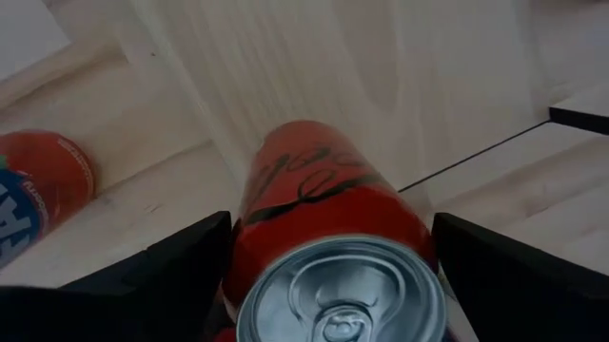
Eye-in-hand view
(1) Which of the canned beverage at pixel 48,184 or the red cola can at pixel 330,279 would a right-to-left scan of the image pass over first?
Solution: the red cola can
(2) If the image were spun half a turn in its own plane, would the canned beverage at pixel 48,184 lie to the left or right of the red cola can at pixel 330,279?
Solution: right
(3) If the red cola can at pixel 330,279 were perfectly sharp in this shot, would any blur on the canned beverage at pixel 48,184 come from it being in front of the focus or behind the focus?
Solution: behind the focus
